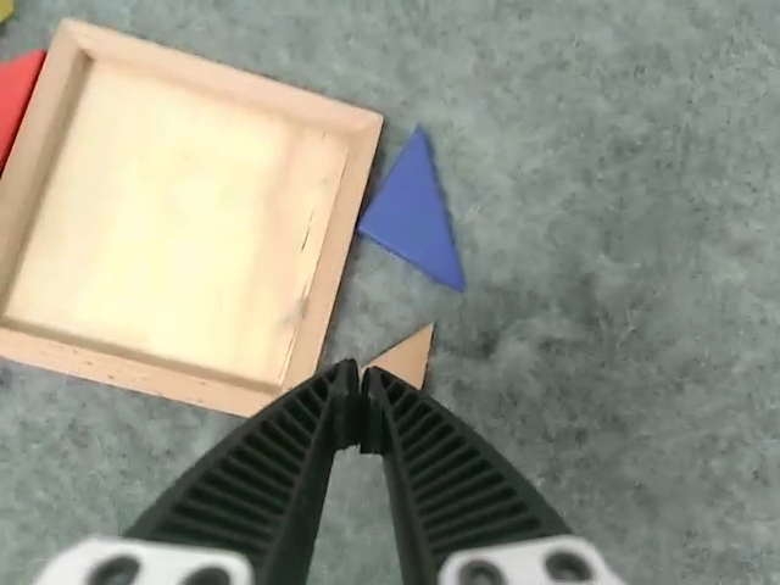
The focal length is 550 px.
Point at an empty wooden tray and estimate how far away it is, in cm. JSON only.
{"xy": [335, 251], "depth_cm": 20.4}
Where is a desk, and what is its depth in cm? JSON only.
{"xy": [609, 184], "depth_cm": 23.2}
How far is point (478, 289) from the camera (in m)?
0.220
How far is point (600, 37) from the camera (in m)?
0.238
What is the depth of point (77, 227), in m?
0.198
